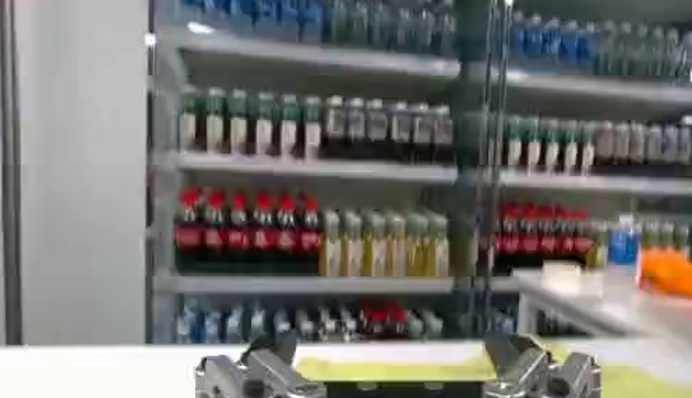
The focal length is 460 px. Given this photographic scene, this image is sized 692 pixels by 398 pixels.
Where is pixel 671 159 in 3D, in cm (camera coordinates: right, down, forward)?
(120.9, -14.6, 166.1)

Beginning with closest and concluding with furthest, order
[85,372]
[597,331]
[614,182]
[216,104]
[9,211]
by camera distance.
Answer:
[85,372] < [597,331] < [216,104] < [614,182] < [9,211]

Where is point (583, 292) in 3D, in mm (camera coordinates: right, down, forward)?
(608, 238, 1137)

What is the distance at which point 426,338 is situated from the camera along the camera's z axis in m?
1.475

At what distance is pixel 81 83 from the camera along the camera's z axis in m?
1.824

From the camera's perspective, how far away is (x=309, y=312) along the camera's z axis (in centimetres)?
154.9

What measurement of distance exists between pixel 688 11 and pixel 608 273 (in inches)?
50.20

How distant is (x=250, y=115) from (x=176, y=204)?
35.3 cm

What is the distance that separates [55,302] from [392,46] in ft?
5.301

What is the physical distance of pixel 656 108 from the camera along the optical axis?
1.723m

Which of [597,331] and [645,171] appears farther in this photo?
[645,171]

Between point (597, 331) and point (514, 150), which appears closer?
point (597, 331)

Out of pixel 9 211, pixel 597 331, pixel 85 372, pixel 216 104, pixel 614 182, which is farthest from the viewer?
pixel 9 211

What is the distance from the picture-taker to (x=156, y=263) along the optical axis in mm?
1281

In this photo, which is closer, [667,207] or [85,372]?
[85,372]

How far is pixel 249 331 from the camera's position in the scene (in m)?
1.412

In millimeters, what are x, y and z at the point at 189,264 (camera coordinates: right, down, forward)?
(-471, 198, 1394)

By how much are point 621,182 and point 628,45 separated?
0.511m

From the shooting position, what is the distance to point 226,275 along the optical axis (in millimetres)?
1381

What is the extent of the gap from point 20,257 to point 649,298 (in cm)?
214.3

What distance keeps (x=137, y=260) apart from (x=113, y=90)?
0.670 m

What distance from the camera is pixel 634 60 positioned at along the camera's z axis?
165.6cm

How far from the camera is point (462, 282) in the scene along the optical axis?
143.7 cm
